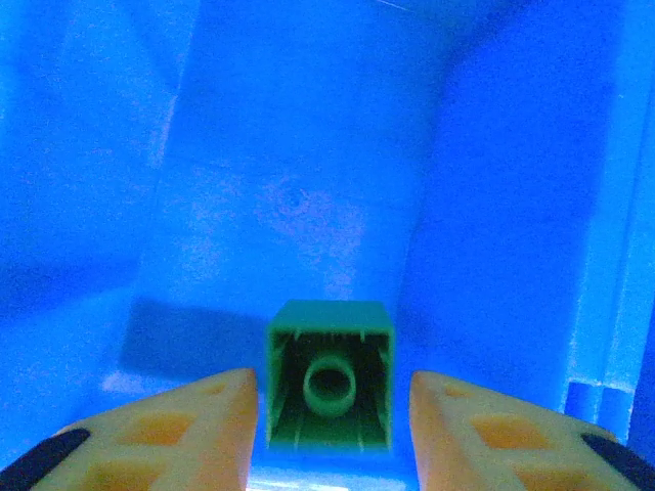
Current distance from fingertips to the green lego at (328, 384), in millimeters? Format: JSON -> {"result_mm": 3}
